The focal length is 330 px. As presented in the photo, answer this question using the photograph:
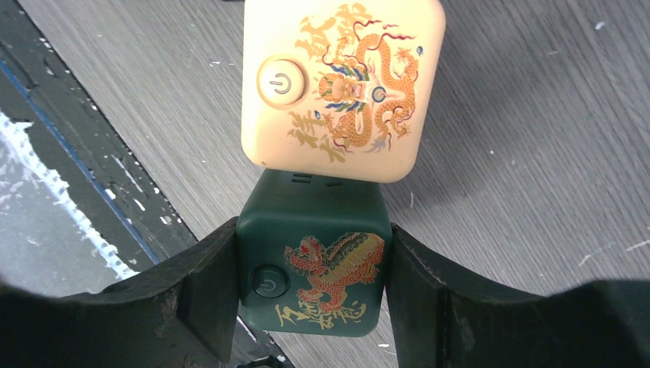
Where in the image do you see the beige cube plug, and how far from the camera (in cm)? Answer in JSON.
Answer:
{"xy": [343, 84], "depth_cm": 9.2}

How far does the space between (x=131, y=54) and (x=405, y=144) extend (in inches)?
8.77

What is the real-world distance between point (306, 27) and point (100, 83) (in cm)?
23.7

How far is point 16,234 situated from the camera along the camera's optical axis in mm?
381

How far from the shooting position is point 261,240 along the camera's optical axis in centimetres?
11.3

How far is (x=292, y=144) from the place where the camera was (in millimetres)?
99

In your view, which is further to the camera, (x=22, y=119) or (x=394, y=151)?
(x=22, y=119)

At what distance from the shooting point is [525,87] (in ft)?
0.514

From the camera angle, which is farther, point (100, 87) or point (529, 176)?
point (100, 87)

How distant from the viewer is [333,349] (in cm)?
27.3

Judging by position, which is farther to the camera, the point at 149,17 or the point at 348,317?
the point at 149,17

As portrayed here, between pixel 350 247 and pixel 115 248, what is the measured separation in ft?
0.987

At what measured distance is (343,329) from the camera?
0.419ft

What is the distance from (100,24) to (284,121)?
0.220 meters

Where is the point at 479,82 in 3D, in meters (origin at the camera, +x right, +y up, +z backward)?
(0.078, 0.052, -0.163)

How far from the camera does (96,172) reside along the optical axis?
0.293 metres

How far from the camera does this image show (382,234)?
111 mm

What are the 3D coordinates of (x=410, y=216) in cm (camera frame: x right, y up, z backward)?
(5.5, -1.7, -20.3)

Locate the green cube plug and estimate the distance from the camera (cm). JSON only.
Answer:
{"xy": [310, 268], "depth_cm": 11.6}
